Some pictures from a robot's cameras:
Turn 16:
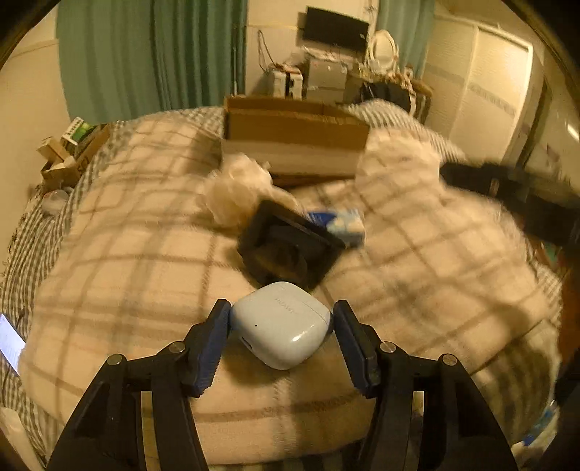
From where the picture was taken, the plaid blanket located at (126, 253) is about 144mm away.
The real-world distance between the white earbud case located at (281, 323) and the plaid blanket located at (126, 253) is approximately 132mm.
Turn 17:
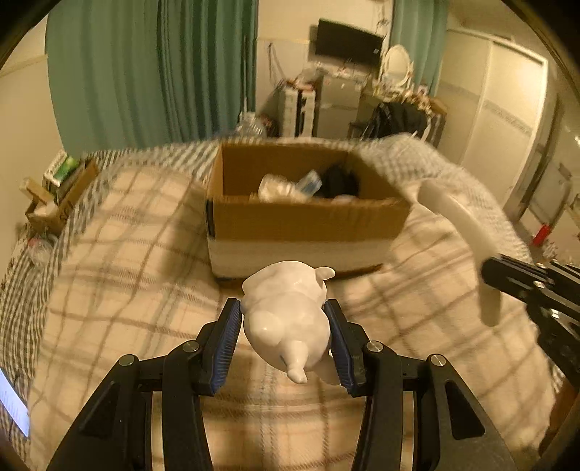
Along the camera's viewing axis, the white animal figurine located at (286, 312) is 91mm out.
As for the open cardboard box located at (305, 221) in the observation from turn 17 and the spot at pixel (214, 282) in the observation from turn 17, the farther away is the spot at pixel (214, 282) in the observation from turn 17.
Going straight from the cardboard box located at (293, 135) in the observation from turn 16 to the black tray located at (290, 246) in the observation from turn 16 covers 187mm.
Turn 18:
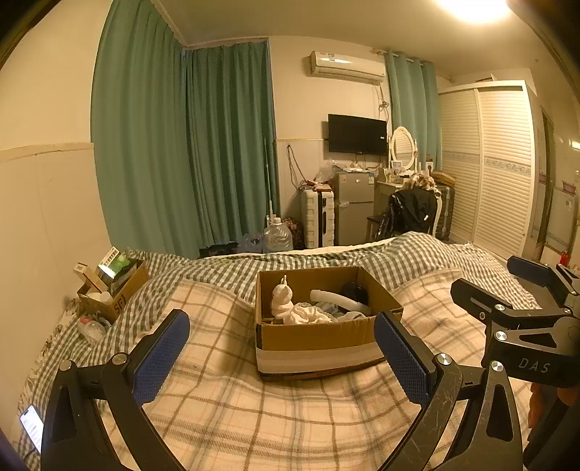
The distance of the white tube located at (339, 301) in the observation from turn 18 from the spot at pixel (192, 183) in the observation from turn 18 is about 2234mm.
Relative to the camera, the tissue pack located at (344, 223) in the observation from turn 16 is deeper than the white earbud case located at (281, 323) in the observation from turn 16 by 113mm.
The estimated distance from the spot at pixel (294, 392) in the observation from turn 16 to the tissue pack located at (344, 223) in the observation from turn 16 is 161mm.
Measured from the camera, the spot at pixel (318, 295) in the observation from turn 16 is 165mm away.
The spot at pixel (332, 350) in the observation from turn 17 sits 90mm from the camera.
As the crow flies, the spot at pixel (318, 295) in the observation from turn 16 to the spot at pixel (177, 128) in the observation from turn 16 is 401mm.
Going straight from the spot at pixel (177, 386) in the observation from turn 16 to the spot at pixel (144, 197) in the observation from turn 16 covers 218mm.
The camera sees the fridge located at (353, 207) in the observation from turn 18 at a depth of 2096mm.
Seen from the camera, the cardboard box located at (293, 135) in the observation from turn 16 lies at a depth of 272mm.
